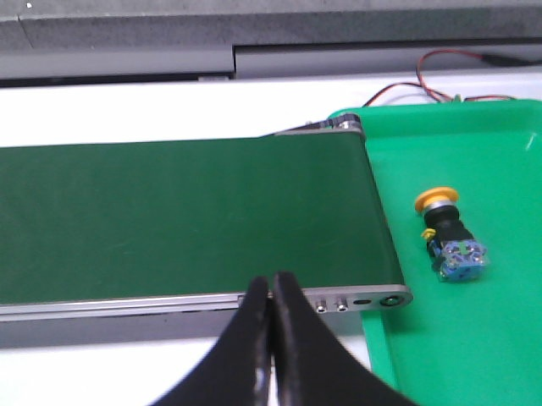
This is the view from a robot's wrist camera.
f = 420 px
<question>How far must I push the gripper forward so the fingertips line up with the bright green plastic tray at (460,347)?</question>
<answer>I'd say 0.154 m.</answer>
<question>Sideways move to line up with the bright green plastic tray at (460,347), please.</question>
<answer>About 0.138 m to the right, I think.</answer>
<question>Homework: in the wrist camera image, how far above or below the gripper axis is the bright green plastic tray at (460,347)?</question>
<answer>That's 0.145 m down, gripper frame.</answer>
